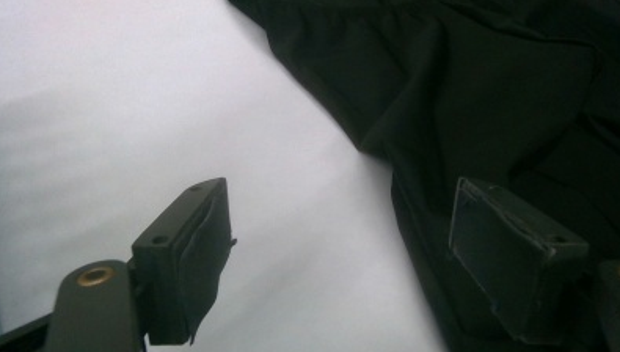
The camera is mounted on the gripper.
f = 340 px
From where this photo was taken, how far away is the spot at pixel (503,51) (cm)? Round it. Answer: 25cm
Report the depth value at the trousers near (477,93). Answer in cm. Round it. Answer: 23cm
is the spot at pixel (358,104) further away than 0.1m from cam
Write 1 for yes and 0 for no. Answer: 1
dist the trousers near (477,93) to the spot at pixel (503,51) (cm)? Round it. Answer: 6cm
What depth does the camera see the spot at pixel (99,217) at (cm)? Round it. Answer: 15cm
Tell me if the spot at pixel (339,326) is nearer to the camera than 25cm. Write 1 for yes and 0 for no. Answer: 1
